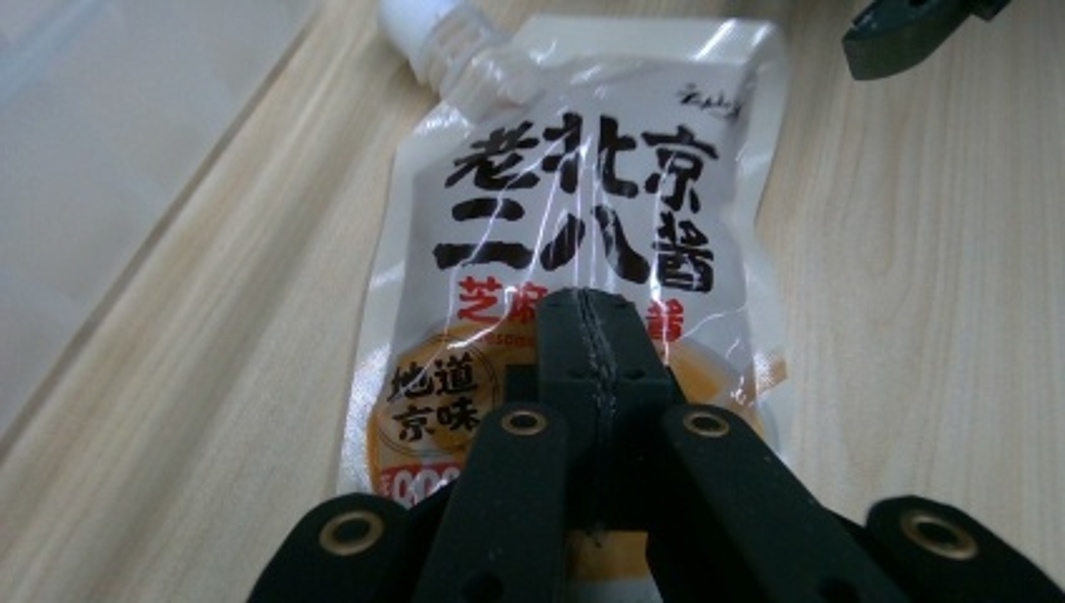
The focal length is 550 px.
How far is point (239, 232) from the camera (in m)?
0.12
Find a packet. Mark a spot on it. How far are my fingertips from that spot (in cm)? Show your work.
Where the fingertips would meet: at (579, 338), depth ≈ 11.4 cm
Packet: at (581, 169), depth ≈ 11.2 cm
Forward = object depth - fingertip depth = 11.2 - 11.4 = -0.2 cm
Right of the fingertips ≈ 0.0 cm
Down from the fingertips ≈ -3.5 cm
Straight-line distance = √(forward² + right² + down²) = √((-0.2)² + 0.0² + (-3.5)²) = 3.5 cm
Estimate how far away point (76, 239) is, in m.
0.09
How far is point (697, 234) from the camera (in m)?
0.11
